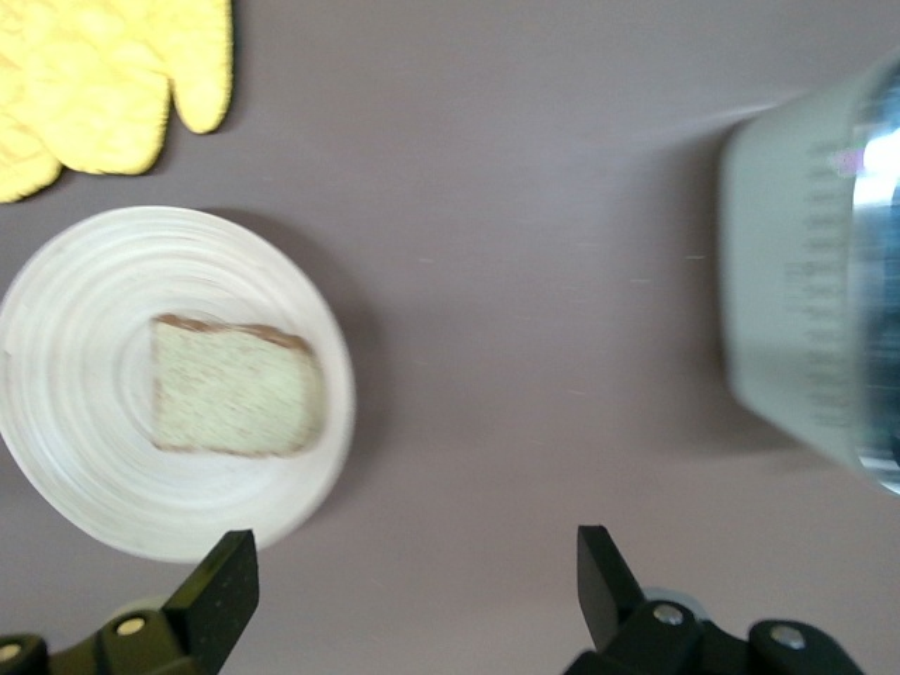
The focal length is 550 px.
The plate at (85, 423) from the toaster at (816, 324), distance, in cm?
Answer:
56.3 centimetres
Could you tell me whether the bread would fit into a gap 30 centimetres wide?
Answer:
yes
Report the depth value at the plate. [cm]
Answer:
47.3 centimetres
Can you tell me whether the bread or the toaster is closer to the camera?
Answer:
the toaster
